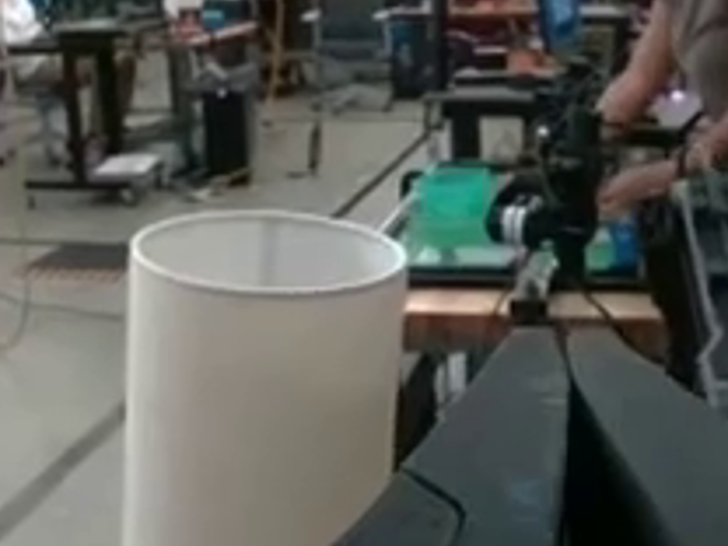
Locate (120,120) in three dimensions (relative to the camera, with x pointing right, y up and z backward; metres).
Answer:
(-1.341, 0.859, -6.413)

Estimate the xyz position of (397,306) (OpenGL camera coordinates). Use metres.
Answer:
(0.020, -0.018, -0.637)

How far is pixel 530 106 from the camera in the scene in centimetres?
307.2

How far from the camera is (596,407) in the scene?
85mm

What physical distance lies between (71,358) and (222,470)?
3757 mm

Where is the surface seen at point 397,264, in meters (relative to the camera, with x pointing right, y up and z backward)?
(0.020, 0.006, -0.638)

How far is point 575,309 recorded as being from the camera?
5.941 feet

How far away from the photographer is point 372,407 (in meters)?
0.64

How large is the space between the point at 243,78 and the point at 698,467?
5895 mm

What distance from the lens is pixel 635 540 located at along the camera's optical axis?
0.08 meters

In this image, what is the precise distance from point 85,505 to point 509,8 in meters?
2.11

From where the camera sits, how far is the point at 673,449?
7.7cm

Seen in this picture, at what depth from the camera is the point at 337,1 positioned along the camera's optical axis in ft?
19.61

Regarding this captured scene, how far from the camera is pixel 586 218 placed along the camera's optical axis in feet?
6.13

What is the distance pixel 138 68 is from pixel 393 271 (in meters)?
6.16

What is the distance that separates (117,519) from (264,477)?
8.612 ft

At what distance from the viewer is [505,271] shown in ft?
6.53
